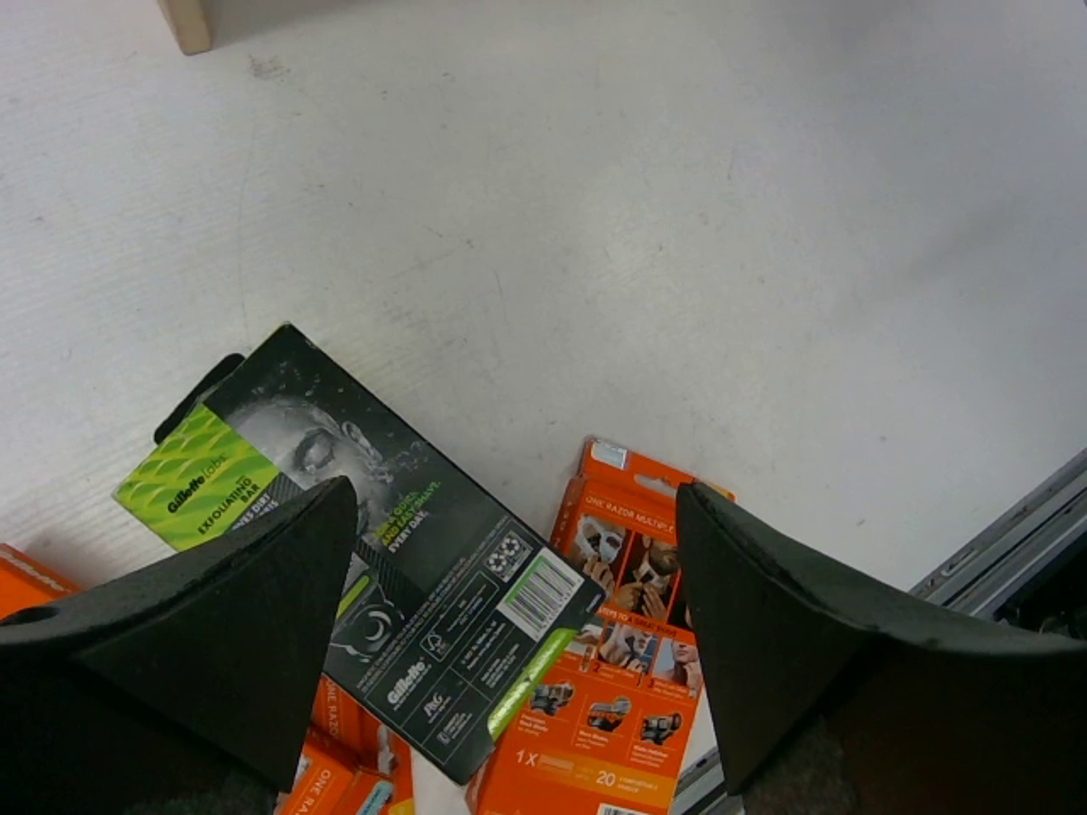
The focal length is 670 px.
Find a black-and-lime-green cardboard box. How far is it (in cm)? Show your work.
Pixel: (462, 607)
Edge pixels: (196, 405), (532, 686)
Span in the image = sqrt((532 - 196)^2 + (686 - 405)^2) = 438 px
Real span ≈ 17.7 cm
Distance from the camera = focal length * real span / span in the image = 670 * 17.7 / 438 = 27.1 cm
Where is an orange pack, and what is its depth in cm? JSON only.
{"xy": [595, 746], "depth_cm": 33.1}
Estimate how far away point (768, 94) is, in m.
0.432
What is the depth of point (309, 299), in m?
0.337
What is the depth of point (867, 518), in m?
0.423
